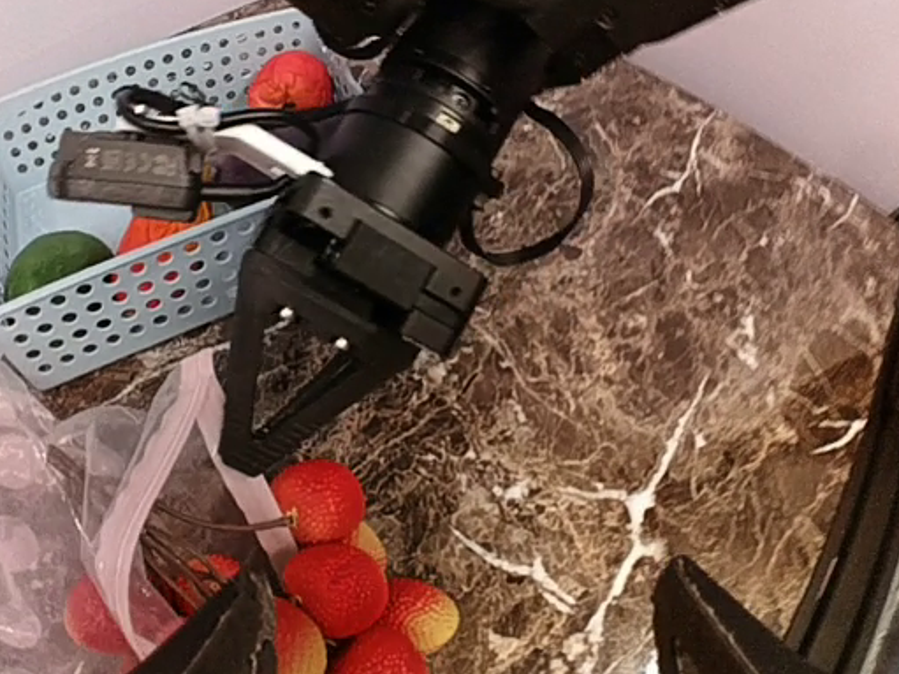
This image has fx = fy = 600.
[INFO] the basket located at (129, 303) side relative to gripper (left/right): left
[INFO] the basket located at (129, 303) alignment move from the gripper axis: 6.7 in left, then 1.6 in down
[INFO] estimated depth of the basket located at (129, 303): 11.0 in
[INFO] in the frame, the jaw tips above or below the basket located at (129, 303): below
